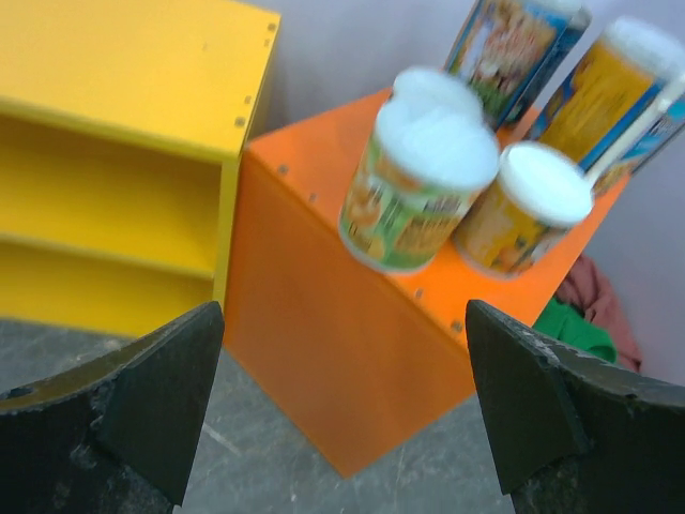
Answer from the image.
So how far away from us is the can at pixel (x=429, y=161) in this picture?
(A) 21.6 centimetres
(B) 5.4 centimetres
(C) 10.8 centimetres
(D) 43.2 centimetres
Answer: (A) 21.6 centimetres
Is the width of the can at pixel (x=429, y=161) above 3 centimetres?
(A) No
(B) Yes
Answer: (B) Yes
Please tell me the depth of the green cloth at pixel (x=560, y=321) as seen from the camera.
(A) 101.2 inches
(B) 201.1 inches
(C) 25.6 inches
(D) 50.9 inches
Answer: (C) 25.6 inches
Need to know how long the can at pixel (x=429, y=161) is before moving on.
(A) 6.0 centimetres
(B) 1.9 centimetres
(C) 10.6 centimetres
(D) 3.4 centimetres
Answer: (C) 10.6 centimetres
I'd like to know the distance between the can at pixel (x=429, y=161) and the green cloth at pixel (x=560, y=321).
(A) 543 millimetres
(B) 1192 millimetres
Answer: (A) 543 millimetres
